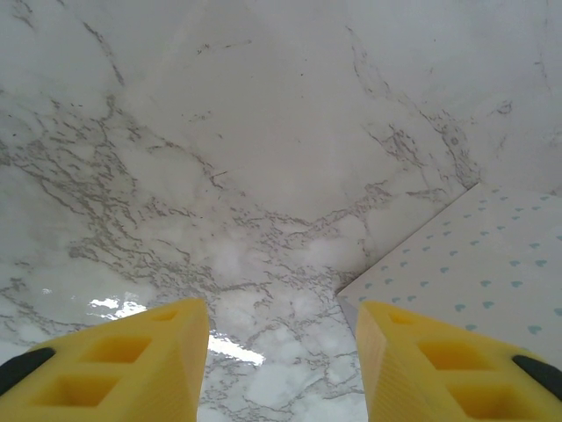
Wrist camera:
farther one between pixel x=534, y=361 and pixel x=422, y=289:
pixel x=422, y=289
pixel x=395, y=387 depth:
0.065 m
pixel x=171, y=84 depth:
0.119 m
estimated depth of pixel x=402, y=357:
0.063 m
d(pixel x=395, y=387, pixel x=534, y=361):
0.025 m
